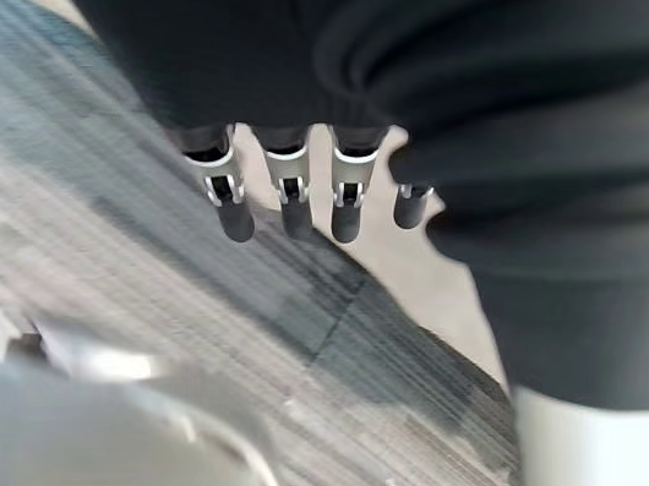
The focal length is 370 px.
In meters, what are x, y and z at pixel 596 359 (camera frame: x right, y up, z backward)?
(0.044, -0.019, -0.060)

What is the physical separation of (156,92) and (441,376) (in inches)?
28.04

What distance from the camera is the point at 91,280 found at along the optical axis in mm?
497

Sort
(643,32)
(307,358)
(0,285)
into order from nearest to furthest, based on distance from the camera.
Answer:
(643,32) < (0,285) < (307,358)

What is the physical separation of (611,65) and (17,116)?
2.229ft

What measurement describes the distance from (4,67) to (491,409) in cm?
98.7

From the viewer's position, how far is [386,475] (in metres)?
0.590

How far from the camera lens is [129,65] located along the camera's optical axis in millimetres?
75

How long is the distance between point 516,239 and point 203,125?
0.234 ft

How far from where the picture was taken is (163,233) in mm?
552

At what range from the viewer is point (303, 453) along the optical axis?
54.6 cm

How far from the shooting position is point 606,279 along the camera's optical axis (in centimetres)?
5.4

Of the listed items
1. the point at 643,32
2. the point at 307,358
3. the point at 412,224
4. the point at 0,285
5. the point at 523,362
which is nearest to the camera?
the point at 643,32

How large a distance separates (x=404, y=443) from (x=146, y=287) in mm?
493

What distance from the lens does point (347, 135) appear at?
4.77 inches

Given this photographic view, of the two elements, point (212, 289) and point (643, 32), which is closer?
point (643, 32)

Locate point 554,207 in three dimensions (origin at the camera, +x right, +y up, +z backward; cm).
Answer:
(3.4, 0.5, -5.6)

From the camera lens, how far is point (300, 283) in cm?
61.2

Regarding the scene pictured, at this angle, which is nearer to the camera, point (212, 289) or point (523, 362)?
point (523, 362)

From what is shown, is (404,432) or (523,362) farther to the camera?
(404,432)

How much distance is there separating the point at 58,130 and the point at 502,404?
0.903 metres

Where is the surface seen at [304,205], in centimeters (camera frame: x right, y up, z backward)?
(-1.0, 1.8, -18.3)

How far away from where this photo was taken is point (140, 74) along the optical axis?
0.251 feet
